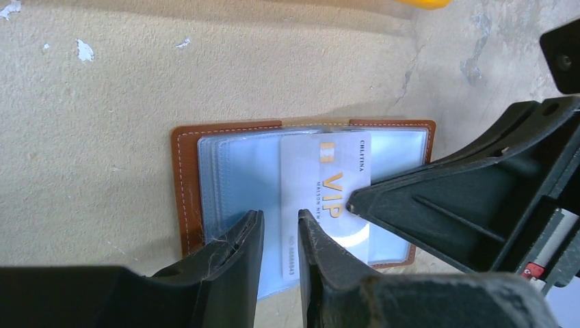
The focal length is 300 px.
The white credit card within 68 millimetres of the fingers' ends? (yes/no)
Yes.
